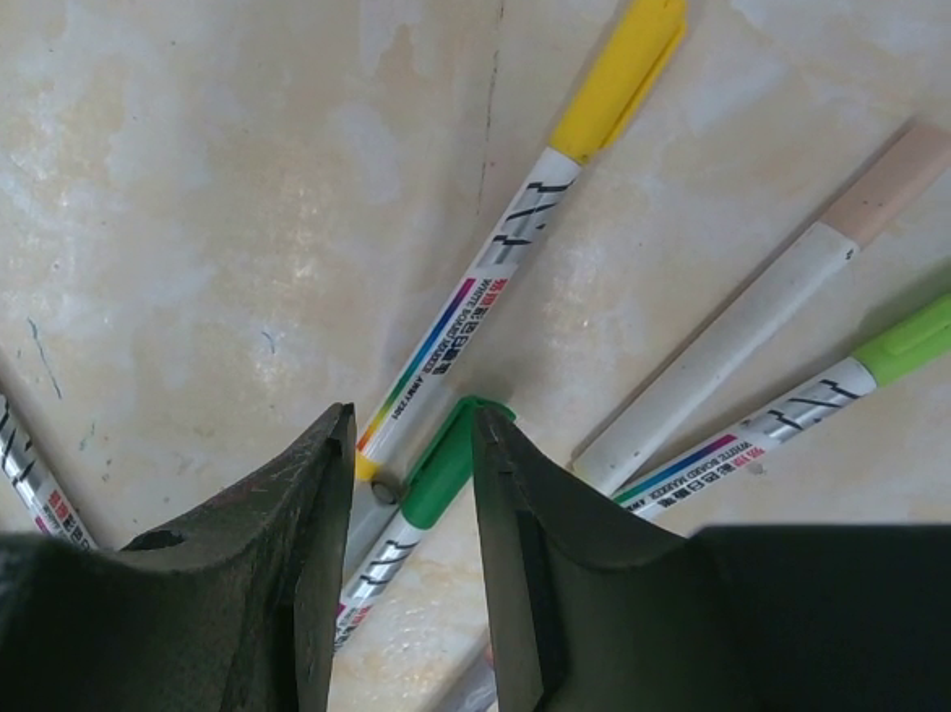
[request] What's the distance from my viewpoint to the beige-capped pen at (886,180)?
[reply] 5.9 inches.
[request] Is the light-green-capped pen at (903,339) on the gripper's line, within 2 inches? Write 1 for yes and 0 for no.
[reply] 0
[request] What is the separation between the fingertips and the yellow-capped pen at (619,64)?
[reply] 3.6 inches.
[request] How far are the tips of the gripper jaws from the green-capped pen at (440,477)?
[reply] 1.3 inches.
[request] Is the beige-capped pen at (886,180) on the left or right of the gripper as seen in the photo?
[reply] Right.
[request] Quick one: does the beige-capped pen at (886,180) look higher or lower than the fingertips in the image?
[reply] Higher.
